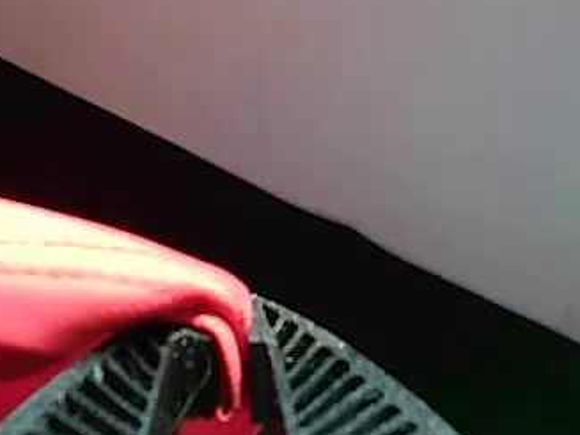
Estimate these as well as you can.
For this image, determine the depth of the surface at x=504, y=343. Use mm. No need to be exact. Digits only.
456
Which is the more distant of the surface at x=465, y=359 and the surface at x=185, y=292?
surface at x=465, y=359
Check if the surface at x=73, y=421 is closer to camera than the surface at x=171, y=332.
Yep.
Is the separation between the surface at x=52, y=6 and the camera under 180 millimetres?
Nope.
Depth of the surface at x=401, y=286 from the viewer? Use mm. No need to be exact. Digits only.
446
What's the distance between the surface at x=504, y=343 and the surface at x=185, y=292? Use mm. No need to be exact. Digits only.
362
